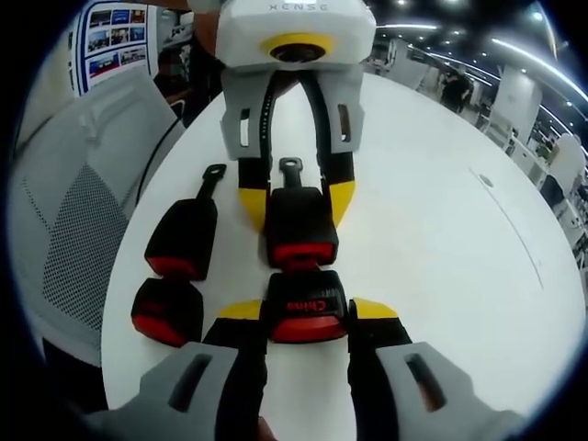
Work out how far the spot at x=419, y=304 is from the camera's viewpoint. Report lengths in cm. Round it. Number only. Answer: 13
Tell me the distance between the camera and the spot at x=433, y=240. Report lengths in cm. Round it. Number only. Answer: 17
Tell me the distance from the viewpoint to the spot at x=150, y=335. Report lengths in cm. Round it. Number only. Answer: 9
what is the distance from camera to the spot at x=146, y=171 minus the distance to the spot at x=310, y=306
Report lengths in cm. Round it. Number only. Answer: 12
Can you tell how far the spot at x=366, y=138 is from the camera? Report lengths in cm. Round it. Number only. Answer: 29
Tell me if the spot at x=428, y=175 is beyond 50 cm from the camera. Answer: no
